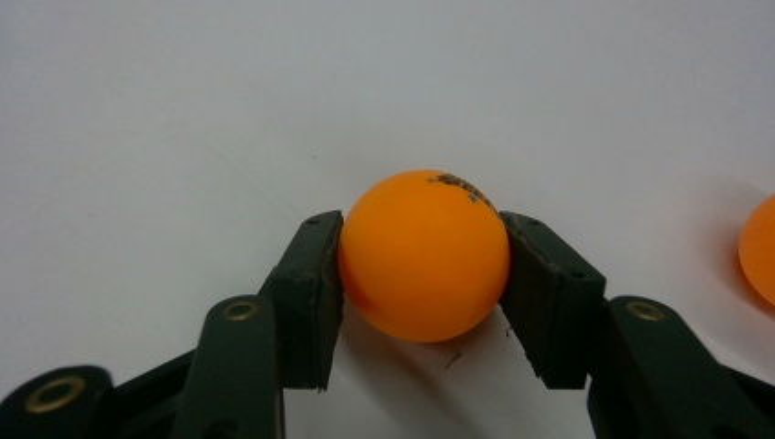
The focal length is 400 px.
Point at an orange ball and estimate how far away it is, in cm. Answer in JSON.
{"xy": [423, 240], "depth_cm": 6.9}
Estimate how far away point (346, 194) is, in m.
0.127
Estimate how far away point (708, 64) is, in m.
0.160
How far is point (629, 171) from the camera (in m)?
0.136
